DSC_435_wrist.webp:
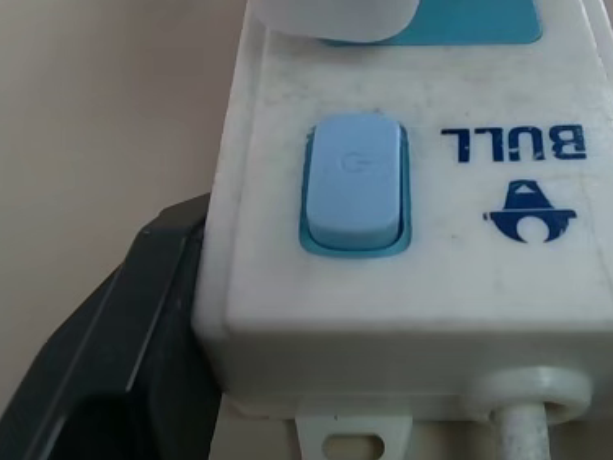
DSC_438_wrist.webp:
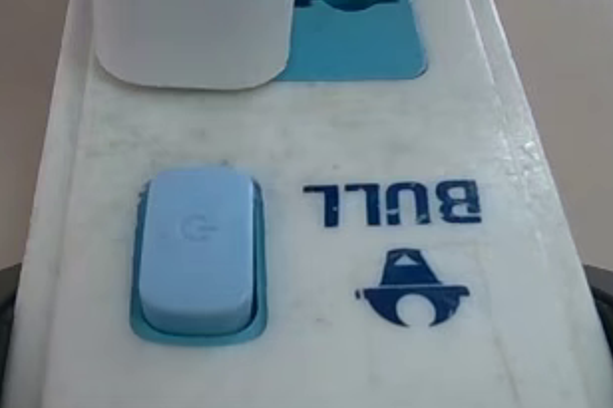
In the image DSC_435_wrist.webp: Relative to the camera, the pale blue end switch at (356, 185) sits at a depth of 7.6 centimeters.
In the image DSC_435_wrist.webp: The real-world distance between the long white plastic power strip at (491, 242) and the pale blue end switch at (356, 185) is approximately 1.7 centimeters.
